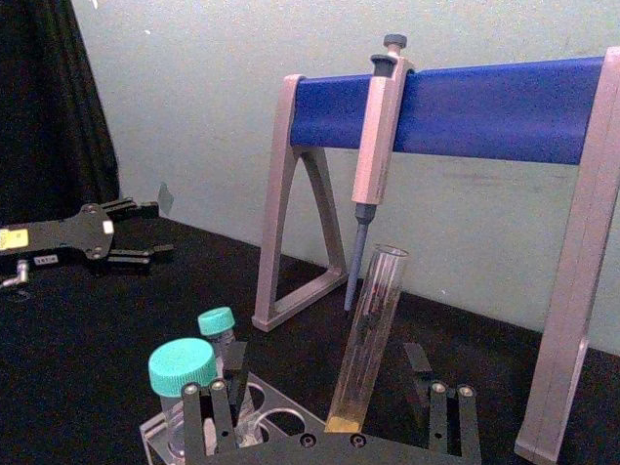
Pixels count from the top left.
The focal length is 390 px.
- At which pixel can you see a tube, and how far away, in inches?
= (368, 335), 7.2 inches
- Find the distance between point (201, 55) and the camera. Answer in inches. Digits only.
= 24.6
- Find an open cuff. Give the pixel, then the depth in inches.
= not visible
- Give me the range from the camera to point (50, 211). Answer in inches. Digits only.
= 36.0
